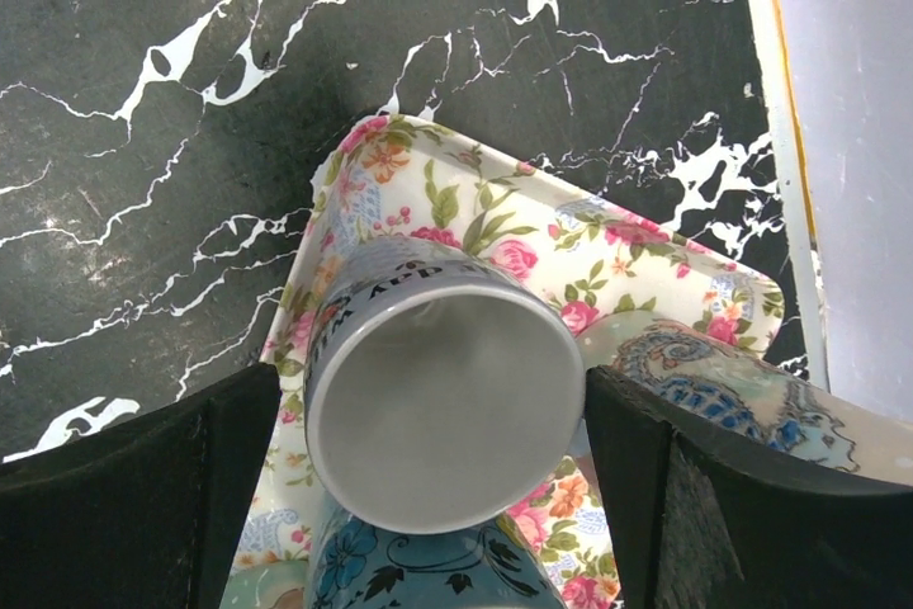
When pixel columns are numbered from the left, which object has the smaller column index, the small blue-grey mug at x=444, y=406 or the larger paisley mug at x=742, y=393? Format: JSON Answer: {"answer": "the small blue-grey mug"}
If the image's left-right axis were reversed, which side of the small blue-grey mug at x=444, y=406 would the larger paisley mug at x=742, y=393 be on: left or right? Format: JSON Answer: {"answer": "left"}
